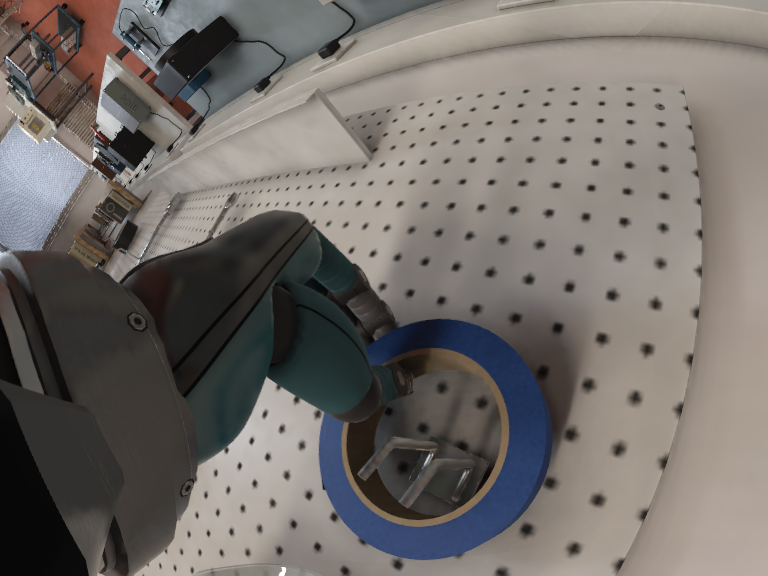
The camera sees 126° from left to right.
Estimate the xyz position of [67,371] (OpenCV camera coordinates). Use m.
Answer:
(-0.039, 0.010, 0.029)

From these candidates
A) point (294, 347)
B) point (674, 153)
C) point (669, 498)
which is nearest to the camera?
point (294, 347)

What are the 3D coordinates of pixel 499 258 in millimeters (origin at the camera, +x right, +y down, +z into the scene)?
(73, -19, 211)

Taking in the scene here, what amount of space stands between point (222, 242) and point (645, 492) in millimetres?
192

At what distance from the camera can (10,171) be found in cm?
268.7

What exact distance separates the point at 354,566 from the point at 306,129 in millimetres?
385

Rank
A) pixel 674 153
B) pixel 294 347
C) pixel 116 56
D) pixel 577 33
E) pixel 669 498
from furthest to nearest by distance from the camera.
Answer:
pixel 116 56 → pixel 577 33 → pixel 674 153 → pixel 669 498 → pixel 294 347

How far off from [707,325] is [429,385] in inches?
6.74

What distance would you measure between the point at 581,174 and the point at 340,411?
0.214 m

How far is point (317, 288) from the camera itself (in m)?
0.172

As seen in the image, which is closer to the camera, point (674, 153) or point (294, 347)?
point (294, 347)

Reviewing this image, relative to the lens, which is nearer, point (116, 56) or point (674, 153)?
point (674, 153)

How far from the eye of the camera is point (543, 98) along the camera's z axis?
26.2 cm

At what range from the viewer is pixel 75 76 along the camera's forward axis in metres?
3.041

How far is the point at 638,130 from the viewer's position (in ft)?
0.632

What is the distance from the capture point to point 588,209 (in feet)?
0.626

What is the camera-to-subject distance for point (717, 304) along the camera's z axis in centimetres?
13.7

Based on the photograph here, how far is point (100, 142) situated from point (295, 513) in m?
3.432

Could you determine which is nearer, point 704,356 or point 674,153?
point 704,356

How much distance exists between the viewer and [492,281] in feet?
0.675

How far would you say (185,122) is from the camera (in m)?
1.463

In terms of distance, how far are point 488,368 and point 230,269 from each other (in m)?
0.110

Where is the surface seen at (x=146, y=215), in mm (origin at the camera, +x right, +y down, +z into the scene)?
(-892, -272, 1083)
